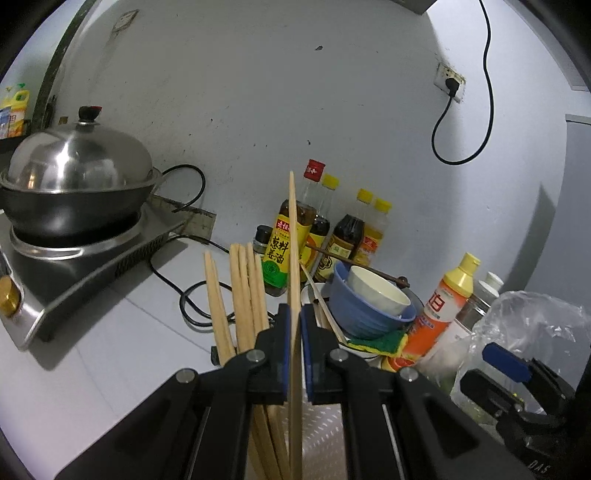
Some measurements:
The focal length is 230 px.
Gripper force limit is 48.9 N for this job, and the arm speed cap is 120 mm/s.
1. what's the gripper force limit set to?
48.9 N
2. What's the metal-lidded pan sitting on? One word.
Stove
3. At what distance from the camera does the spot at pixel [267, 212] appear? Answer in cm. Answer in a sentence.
Judging by eye, the spot at pixel [267, 212] is 50.9 cm from the camera.
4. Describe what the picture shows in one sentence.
A gripper holds a wooden stick over a white tiled kitchen counter, with a covered pan on a portable stove to the left and sauce bottles, stacked bowls and a plastic bag toward the right.
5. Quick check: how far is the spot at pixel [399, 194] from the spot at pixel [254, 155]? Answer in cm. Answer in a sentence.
A straight line from the spot at pixel [399, 194] to the spot at pixel [254, 155] would be 34.4 cm long.
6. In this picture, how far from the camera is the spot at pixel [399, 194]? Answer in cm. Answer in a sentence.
The camera depth at the spot at pixel [399, 194] is 47.6 cm.
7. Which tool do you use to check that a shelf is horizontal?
A spirit level
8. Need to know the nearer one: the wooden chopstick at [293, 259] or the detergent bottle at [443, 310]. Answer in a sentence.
Between the wooden chopstick at [293, 259] and the detergent bottle at [443, 310], the one that comes first in depth is the wooden chopstick.
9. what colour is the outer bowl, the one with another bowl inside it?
Blue
